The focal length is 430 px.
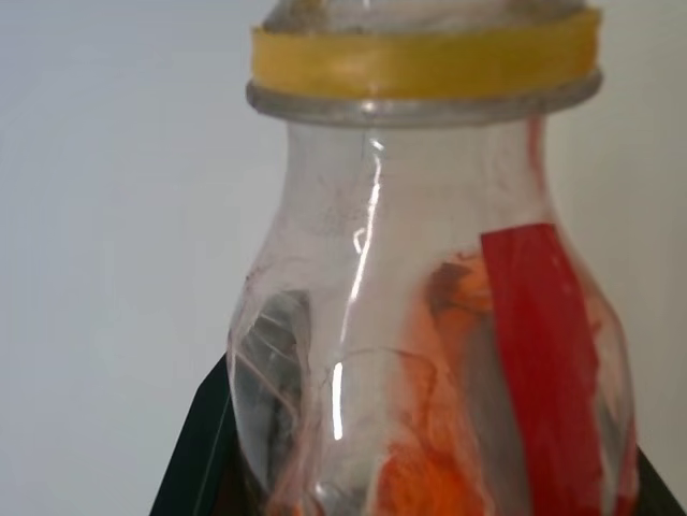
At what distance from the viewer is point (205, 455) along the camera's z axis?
60 mm

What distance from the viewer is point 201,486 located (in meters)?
0.06

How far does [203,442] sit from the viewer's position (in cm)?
6.2
